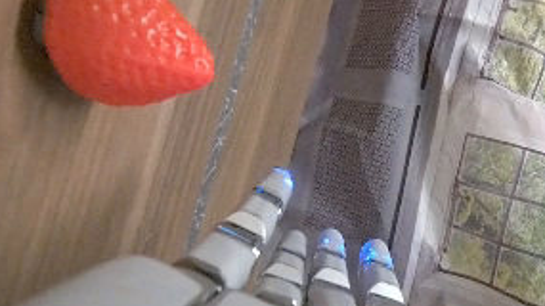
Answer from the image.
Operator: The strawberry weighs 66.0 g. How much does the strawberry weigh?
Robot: 66.0 g
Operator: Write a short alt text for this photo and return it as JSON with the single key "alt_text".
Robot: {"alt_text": "A robot hand with pale segmented fingers and blue-lit tips beside a red strawberry on a wood-grain surface"}
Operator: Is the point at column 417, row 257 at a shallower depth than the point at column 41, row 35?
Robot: nope
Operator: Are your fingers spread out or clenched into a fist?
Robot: Spread out
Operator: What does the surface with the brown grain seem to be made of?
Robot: Wood or wood-effect laminate
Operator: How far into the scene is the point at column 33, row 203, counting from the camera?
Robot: 176 mm
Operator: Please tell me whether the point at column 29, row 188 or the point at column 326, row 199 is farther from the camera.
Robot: the point at column 326, row 199
